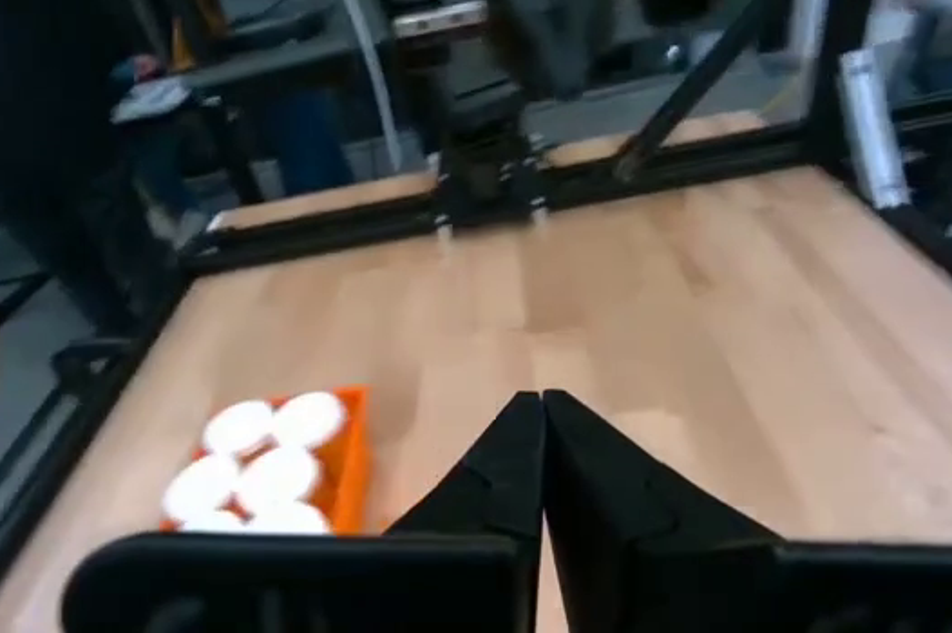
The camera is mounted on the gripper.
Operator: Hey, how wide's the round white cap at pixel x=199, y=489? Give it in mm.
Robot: 47
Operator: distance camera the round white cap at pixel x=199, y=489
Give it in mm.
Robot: 345
